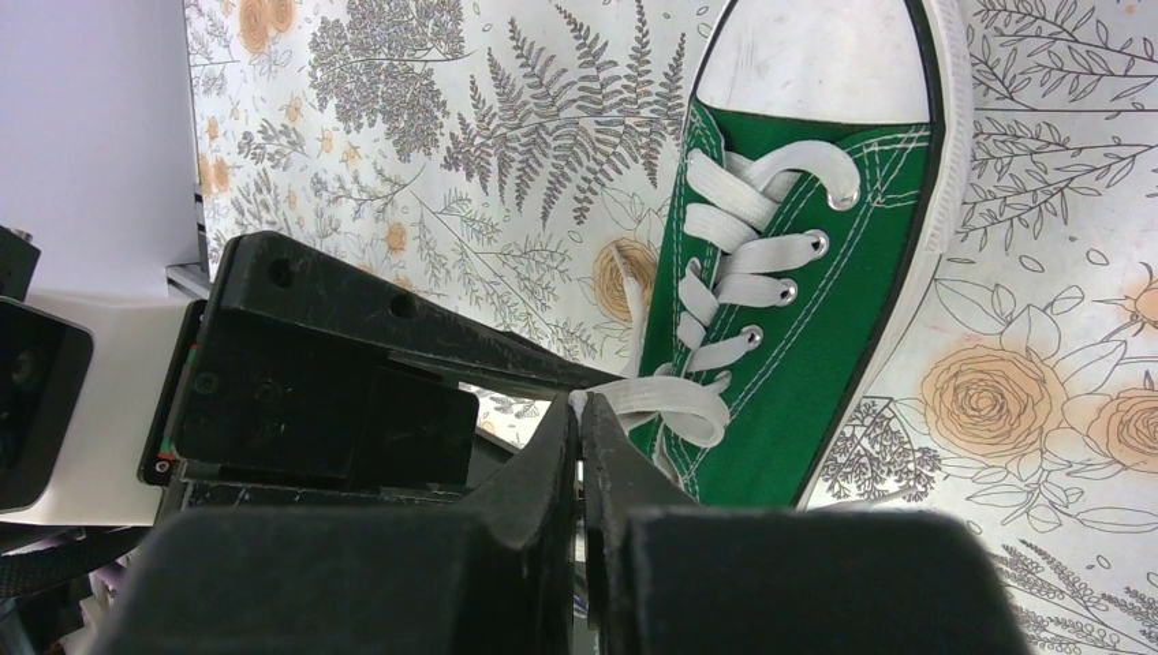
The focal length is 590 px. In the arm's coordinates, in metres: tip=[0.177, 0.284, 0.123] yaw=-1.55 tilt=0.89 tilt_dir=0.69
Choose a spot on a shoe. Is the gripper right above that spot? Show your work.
Shoe: at (818, 194)
Going straight down, the gripper lands at: (643, 379)
Gap right in the picture ≈ 0.032 m
Gap up in the picture ≈ 0.052 m
Picture right, in the arm's axes = (cos(yaw), sin(yaw)) = (cos(-1.55), sin(-1.55)) = (0.021, -1.000)
Picture up, in the arm's axes = (-sin(yaw), cos(yaw)) = (1.000, 0.021)
Move = gap right * picture right + gap up * picture up = 0.032 * (0.021, -1.000) + 0.052 * (1.000, 0.021) = (0.053, -0.031) m
Goal = tip + move = (0.177, 0.284) + (0.053, -0.031) = (0.230, 0.253) m
Distance to move = sqrt(0.053^2 + (-0.031)^2) = 0.061 m
Lined up (within 0.02 m)? 0.061 >= 0.02, so no
